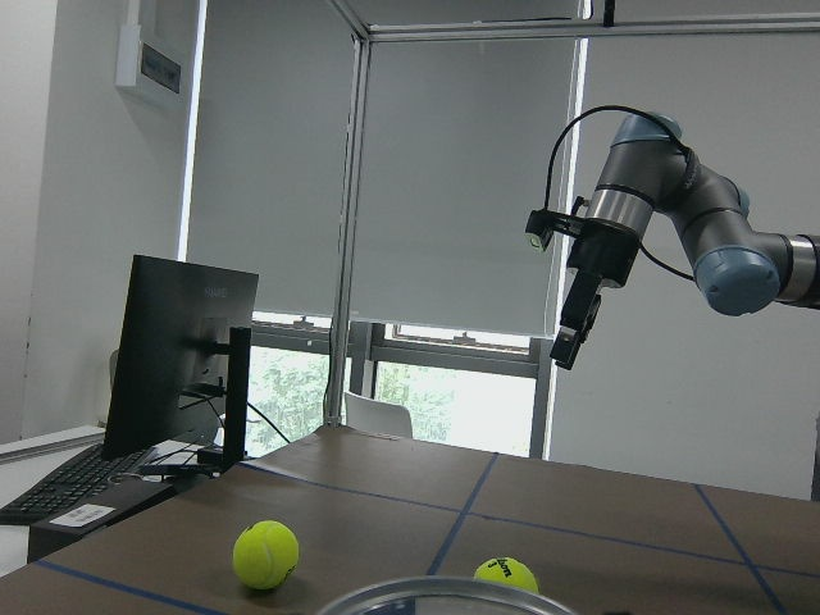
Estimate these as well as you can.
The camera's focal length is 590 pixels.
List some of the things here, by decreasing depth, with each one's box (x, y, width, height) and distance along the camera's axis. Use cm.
white electrical box: [115, 24, 68, 82]; 238.5 cm
gray roller blind: [551, 32, 269, 465]; 228.9 cm
white chair: [345, 392, 68, 46]; 213.3 cm
black keyboard: [0, 443, 155, 82]; 115.6 cm
black computer monitor: [102, 255, 157, 204]; 105.8 cm
black box: [27, 480, 151, 82]; 79.5 cm
yellow tennis ball: [232, 520, 67, 69]; 60.7 cm
yellow tennis ball: [474, 557, 65, 36]; 58.2 cm

